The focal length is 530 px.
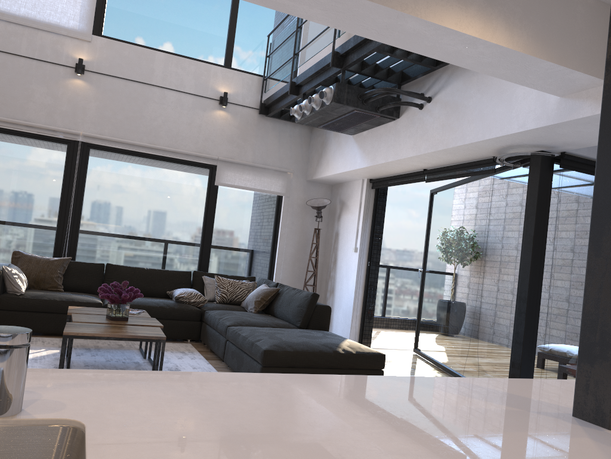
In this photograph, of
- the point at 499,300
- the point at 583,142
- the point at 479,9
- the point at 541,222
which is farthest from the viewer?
the point at 499,300

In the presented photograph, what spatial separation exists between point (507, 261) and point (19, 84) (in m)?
5.45

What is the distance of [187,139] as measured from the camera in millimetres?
6623

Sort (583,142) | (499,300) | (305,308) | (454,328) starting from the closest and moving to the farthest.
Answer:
1. (583,142)
2. (499,300)
3. (305,308)
4. (454,328)

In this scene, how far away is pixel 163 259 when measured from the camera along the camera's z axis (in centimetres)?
660

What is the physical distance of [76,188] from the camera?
6.16m

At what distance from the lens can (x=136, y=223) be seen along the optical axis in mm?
6478

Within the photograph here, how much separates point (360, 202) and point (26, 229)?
391 centimetres

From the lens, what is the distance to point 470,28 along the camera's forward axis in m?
2.69

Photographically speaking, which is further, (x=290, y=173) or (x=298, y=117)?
(x=290, y=173)

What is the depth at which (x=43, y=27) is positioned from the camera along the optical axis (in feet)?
19.6

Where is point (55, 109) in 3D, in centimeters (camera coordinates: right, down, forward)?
(-285, -147, 604)

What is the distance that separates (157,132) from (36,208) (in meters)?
1.64

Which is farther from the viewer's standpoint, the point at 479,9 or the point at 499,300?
the point at 499,300

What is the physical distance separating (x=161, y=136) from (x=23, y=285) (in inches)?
96.4

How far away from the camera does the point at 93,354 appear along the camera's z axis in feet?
14.4

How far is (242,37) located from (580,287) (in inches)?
199

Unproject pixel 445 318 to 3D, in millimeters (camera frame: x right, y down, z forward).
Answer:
(1527, 885, 5775)

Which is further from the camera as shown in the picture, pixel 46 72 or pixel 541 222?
pixel 46 72

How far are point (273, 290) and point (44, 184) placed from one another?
2949 millimetres

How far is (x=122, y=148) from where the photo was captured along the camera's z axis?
635 cm

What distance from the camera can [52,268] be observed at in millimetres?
5446

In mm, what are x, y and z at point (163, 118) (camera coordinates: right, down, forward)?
(-1750, -1468, 6506)
